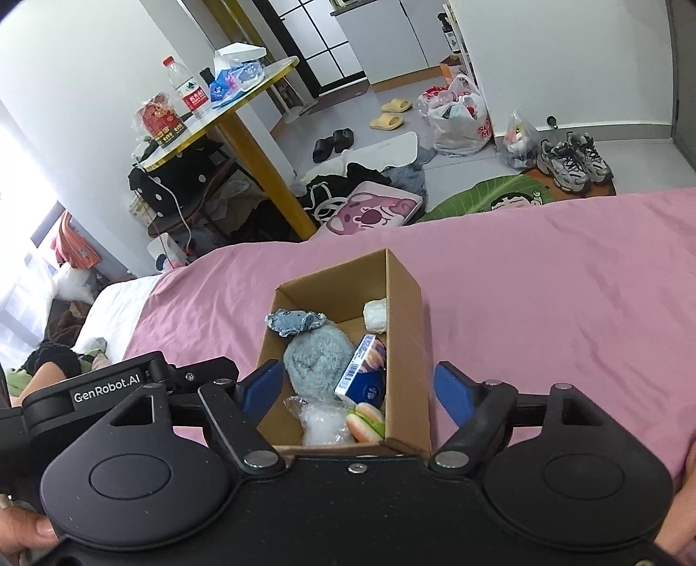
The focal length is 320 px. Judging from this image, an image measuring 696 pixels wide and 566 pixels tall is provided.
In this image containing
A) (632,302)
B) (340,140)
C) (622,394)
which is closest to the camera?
(622,394)

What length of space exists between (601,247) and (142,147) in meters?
1.58

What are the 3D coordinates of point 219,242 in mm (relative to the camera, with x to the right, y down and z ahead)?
(-599, -197, 1311)

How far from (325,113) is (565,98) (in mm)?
1926

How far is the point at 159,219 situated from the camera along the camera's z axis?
1257 mm

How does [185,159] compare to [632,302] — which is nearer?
[632,302]

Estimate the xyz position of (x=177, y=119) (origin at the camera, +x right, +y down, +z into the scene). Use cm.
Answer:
(-51.2, -47.6, 72.7)

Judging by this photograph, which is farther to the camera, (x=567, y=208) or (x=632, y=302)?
(x=567, y=208)

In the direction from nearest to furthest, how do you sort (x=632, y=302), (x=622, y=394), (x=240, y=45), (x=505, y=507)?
(x=505, y=507), (x=622, y=394), (x=632, y=302), (x=240, y=45)

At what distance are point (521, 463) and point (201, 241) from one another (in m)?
1.47

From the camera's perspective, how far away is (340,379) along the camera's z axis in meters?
0.31

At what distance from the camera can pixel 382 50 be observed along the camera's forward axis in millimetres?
1891

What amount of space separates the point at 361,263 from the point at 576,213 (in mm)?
291

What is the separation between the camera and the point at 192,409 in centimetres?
8.1

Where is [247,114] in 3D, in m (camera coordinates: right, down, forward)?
(-0.580, -0.909, 1.465)

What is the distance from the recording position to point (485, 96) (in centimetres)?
106.6

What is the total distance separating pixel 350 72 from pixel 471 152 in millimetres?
1963

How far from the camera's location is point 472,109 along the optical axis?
1109mm

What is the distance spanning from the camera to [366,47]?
1.90m

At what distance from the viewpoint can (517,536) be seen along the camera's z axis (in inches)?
1.36

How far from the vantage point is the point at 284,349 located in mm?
355

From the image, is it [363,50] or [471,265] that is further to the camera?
[363,50]

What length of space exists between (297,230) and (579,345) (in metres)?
1.06
